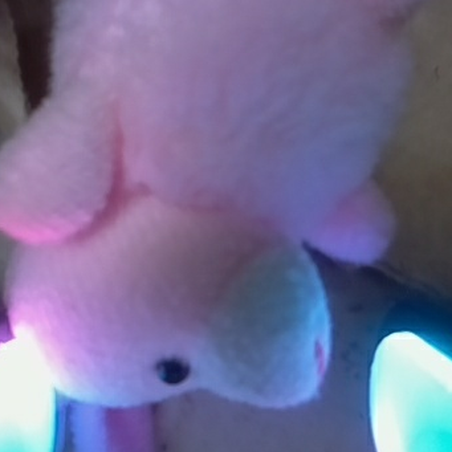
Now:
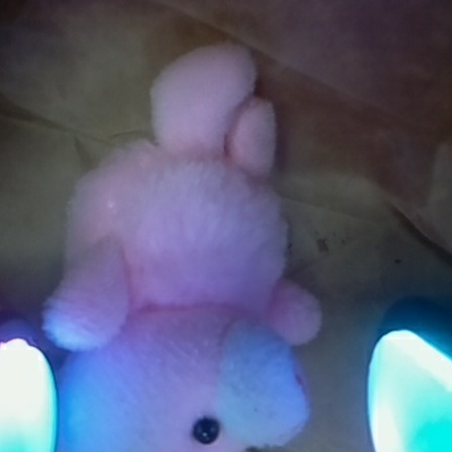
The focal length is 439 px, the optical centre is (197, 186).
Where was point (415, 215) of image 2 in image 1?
out of view
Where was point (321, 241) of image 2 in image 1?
out of view
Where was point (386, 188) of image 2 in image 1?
out of view
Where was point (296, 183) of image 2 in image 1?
out of view
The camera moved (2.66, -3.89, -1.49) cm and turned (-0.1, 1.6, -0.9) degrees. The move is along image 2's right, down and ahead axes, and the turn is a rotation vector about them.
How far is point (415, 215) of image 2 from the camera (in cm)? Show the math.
In image 1: out of view, so can't triangulate
Depth by eye ≈ 10.1 cm
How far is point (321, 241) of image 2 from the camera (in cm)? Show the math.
In image 1: out of view, so can't triangulate
Depth by eye ≈ 10.8 cm
